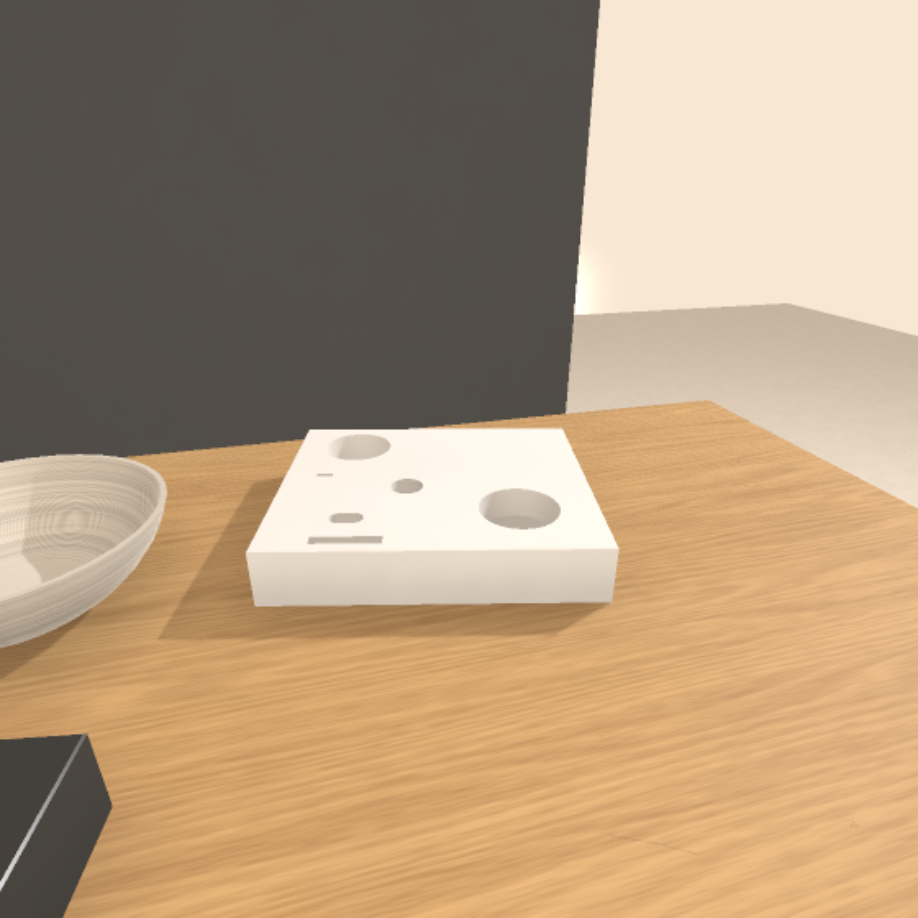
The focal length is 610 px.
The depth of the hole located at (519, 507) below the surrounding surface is 19 mm.
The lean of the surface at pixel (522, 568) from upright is 0 deg.
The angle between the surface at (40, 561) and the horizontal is 3 deg.
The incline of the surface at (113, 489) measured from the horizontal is 61 deg.
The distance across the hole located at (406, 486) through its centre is 20 mm.
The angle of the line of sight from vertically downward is 65 deg.
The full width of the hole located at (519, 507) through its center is 47 mm.
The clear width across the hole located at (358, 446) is 45 mm.
